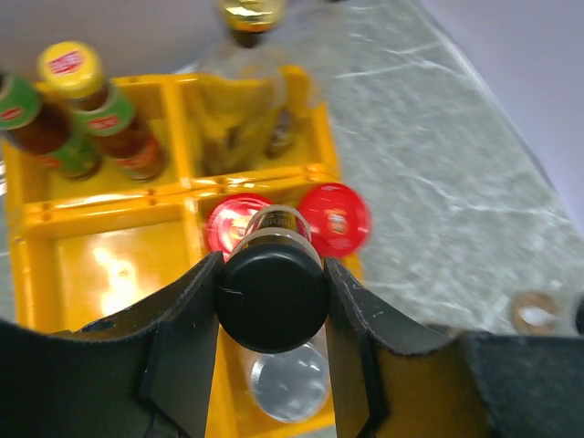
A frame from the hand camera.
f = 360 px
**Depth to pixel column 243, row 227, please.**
It's about 281 millimeters away.

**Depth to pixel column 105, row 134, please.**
It's about 276 millimeters away.

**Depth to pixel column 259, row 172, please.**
It's about 355 millimeters away.

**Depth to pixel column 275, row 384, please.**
It's about 256 millimeters away.

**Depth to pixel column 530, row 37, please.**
It's about 456 millimeters away.

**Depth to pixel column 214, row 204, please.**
It's about 353 millimeters away.

